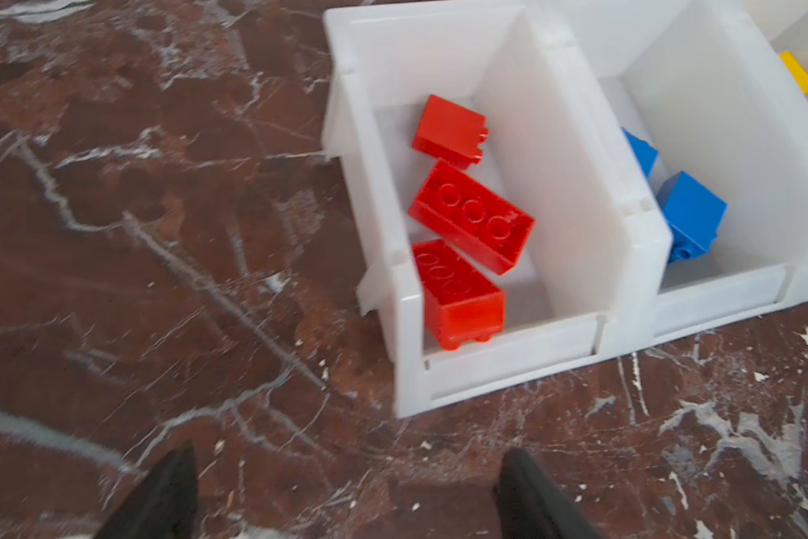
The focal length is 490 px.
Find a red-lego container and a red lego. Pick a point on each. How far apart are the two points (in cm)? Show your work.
Red-lego container: pixel (452, 134), depth ≈ 30.1 cm
Red lego: pixel (457, 206), depth ≈ 28.2 cm
Offset across the image ≈ 4.1 cm
Depth offset = 30.1 - 28.2 = 1.9 cm
Distance = √(offset across the image² + depth offset²) = √(4.1² + 1.9²) = 4.5 cm
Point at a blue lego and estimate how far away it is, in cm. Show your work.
Position in the image: (693, 209)
Opposite edges: (686, 174), (701, 255)
Apparent size = √((701 - 686)² + (255 - 174)²) = 82 px
True size ≈ 4.6 cm
Distance from the camera = focal length · true size / apparent size = 490 · 4.6 / 82 = 27.5 cm
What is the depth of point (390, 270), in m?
0.197
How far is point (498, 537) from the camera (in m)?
0.235
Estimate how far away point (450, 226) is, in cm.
27.1
